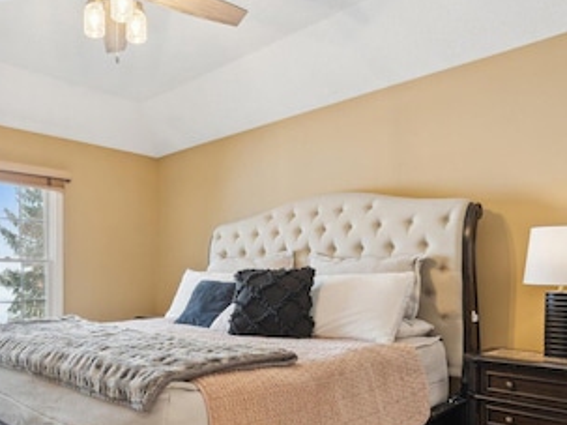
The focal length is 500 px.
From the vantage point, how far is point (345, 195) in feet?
12.2

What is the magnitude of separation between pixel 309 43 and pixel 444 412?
8.19 feet

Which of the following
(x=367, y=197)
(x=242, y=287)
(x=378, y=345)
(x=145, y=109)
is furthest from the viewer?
(x=145, y=109)

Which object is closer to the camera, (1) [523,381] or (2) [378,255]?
(1) [523,381]

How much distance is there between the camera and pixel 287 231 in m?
3.94

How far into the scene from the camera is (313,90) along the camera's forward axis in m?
4.00

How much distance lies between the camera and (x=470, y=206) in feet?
10.5

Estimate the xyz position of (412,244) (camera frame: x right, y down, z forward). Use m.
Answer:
(0.77, 0.22, 3.34)

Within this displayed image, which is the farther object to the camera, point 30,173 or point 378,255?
point 30,173

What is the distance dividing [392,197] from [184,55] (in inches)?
73.2

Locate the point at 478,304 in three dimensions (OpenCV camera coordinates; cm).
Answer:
(112, 57, 320)

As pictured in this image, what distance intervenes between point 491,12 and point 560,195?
1.08 metres

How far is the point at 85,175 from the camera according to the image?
182 inches

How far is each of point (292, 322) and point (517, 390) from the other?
1.11 m

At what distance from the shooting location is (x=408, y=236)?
3357 mm

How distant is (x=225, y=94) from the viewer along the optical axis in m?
4.31

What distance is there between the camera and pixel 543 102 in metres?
3.20

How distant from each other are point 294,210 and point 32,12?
88.4 inches

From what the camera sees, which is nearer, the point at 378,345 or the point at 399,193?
the point at 378,345

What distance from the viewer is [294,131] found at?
4.25 metres

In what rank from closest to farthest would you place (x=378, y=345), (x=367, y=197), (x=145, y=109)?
(x=378, y=345)
(x=367, y=197)
(x=145, y=109)

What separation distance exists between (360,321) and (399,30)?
183cm

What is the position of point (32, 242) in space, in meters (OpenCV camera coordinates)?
(-2.28, 0.26, 4.24)
